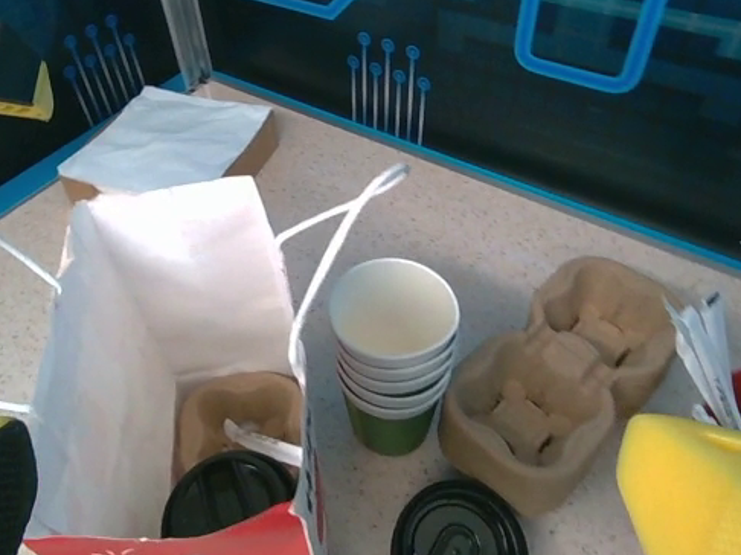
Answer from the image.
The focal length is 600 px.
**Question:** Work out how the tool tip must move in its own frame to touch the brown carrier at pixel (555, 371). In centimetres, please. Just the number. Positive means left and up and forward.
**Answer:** -17.8, -22.2, +28.2

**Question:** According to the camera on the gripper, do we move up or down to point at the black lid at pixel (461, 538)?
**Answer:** down

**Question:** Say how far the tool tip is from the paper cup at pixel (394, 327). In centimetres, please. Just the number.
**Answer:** 33.2

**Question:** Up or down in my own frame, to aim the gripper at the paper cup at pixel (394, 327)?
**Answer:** down

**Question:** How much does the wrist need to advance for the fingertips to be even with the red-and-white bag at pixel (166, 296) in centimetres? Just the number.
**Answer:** 30.0

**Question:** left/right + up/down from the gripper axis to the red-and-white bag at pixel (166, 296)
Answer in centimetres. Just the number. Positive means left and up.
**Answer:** +11.0, -16.9

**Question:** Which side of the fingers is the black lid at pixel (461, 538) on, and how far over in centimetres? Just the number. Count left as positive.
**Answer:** -10.1

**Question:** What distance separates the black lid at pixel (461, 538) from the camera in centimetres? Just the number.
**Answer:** 41.3

